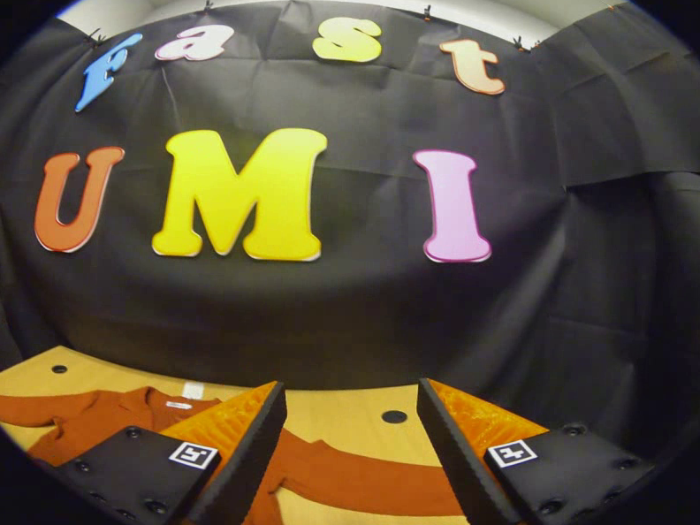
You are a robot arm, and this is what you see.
[request] Find which of the spot at (528, 201) and the spot at (308, 462) lies farther from the camera.
[reply] Looking at the spot at (528, 201) and the spot at (308, 462), the one further back is the spot at (528, 201).
[request] Estimate depth: the spot at (477, 372).
[reply] The range from the camera to the spot at (477, 372) is 67.9 centimeters.
[request] I need to know: is the spot at (513, 170) over 50 centimeters from the camera?
[reply] yes
[request] What's the distance to the spot at (307, 330) from the camera position?
[reply] Measured from the camera, the spot at (307, 330) is 60.8 centimeters away.
